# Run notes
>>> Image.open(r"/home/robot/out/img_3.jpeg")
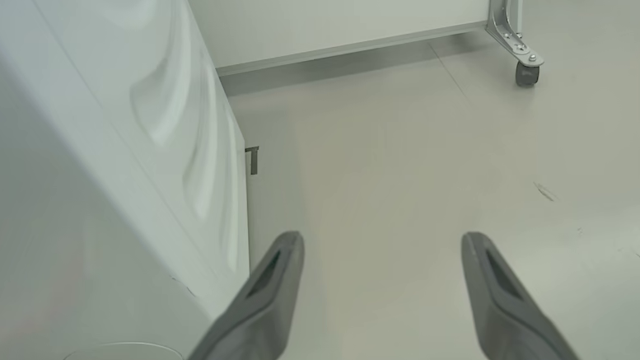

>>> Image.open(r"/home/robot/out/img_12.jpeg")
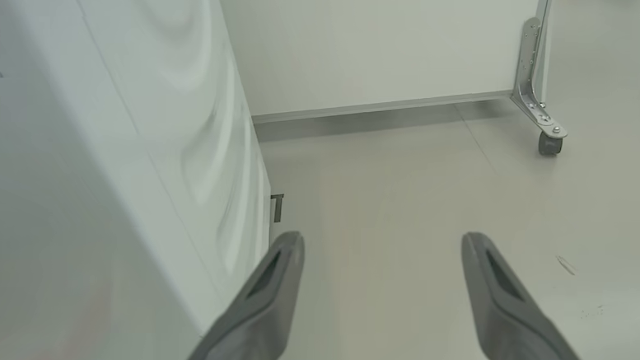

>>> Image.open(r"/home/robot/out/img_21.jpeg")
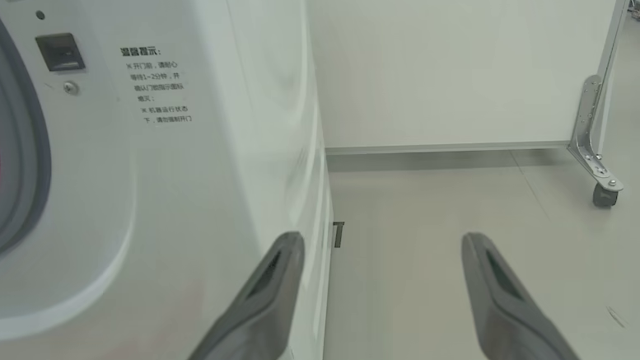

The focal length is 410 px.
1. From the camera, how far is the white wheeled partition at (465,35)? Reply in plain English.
Looks like 31.9 in.
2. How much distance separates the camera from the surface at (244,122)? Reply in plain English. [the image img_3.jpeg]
Estimated at 34.2 in.
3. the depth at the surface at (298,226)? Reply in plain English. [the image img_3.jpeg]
About 24.5 in from the camera.
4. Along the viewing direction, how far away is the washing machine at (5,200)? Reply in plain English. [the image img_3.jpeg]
10.0 in.
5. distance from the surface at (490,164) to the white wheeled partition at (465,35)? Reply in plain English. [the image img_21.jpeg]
I get 13.1 in.
